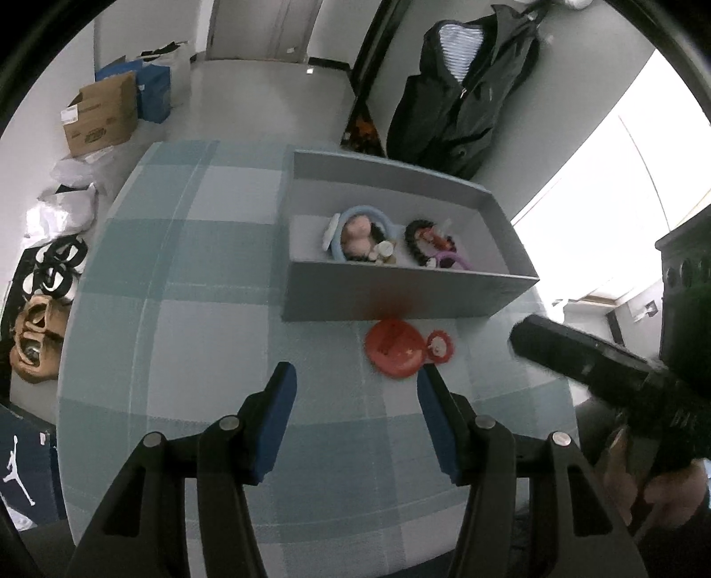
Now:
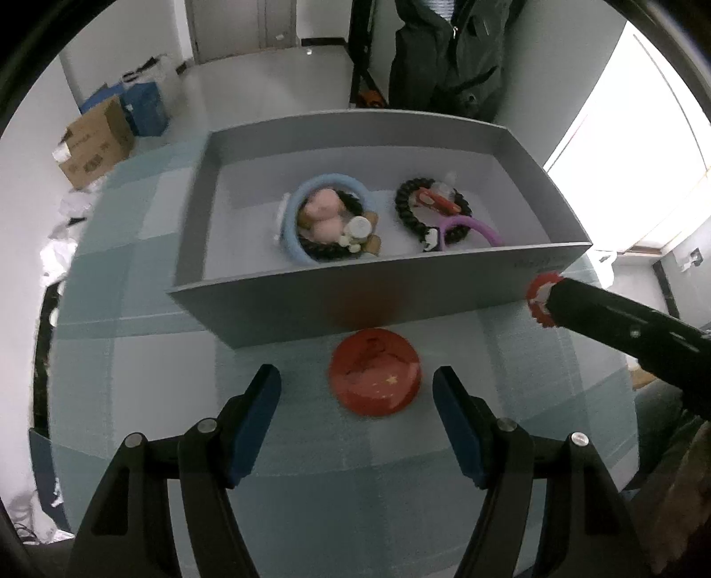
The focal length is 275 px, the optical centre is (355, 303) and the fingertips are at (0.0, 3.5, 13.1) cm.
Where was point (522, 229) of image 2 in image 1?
[491, 265]
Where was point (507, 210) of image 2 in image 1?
[482, 252]
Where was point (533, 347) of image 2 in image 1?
[493, 349]
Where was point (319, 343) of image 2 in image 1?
[348, 325]
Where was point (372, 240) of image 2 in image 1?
[390, 259]
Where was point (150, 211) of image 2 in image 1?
[195, 196]
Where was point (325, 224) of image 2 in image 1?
[358, 242]
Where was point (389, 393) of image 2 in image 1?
[402, 363]
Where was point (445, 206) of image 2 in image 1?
[440, 243]
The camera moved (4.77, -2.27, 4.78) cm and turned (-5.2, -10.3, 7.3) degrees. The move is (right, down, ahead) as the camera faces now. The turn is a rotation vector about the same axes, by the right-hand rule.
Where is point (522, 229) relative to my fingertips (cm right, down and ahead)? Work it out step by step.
Match in image 1: (491, 265)
Lens distortion: too large to triangulate
Depth by eye ≈ 14.6 cm
Right of the camera ≈ 10.6 cm
Down from the camera ≈ -4.7 cm
From the fingertips = (right, down, depth) - fingertips = (10.6, -4.7, 14.6) - (0.0, 3.5, 13.1) = (10.6, -8.2, 1.5) cm
Between the fingers? no
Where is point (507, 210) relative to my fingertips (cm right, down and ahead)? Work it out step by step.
Match in image 1: (482, 252)
Lens distortion: too large to triangulate
Depth by eye ≈ 15.6 cm
Right of the camera ≈ 10.2 cm
Down from the camera ≈ -6.2 cm
From the fingertips = (right, down, depth) - fingertips = (10.2, -6.2, 15.6) - (0.0, 3.5, 13.1) = (10.2, -9.7, 2.5) cm
Between the fingers? no
